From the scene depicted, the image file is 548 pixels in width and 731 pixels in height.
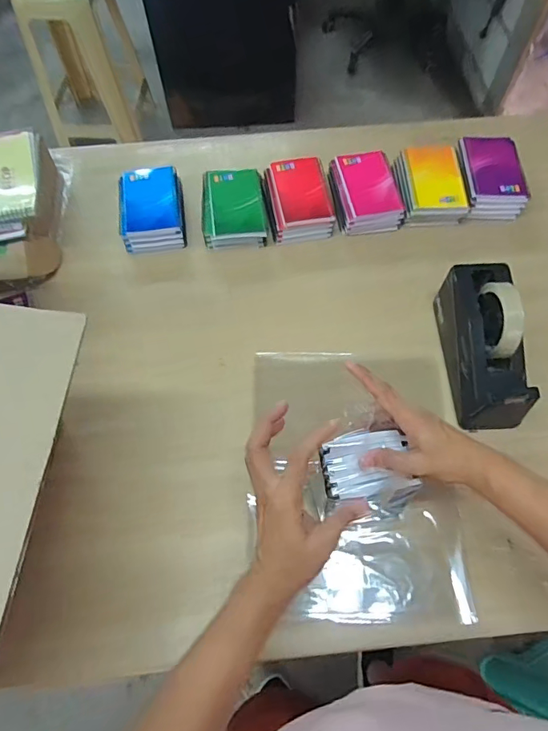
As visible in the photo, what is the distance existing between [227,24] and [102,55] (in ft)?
1.902

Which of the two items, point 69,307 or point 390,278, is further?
point 390,278

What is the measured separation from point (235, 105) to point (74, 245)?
198.6cm

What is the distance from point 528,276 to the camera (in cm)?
72.6

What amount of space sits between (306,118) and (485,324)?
222.4cm

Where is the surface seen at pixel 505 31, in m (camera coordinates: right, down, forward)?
(1.110, -1.597, 2.191)

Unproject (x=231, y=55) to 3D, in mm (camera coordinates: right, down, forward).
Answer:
(-205, -1482, 2191)

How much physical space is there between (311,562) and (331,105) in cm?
257.3

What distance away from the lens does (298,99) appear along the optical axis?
2352 millimetres

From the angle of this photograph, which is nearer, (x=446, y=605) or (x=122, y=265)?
(x=446, y=605)

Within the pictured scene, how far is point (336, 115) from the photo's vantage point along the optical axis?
245.3 centimetres

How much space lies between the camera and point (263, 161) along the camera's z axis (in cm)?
83.1

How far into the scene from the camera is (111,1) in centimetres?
207.5

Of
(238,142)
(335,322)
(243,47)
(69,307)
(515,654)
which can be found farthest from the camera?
(243,47)

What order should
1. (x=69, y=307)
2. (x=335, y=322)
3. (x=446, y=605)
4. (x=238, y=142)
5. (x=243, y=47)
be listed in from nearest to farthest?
(x=446, y=605)
(x=69, y=307)
(x=335, y=322)
(x=238, y=142)
(x=243, y=47)

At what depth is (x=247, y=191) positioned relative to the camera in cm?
74.7

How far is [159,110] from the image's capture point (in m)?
2.555

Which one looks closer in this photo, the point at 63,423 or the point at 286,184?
the point at 63,423

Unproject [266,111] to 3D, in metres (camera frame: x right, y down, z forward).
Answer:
(-0.040, -1.335, 2.403)

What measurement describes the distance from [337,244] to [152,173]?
33.2 centimetres

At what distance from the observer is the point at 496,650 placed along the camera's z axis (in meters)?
1.264

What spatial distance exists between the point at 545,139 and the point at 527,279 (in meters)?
0.264

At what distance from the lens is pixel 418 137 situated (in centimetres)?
81.6
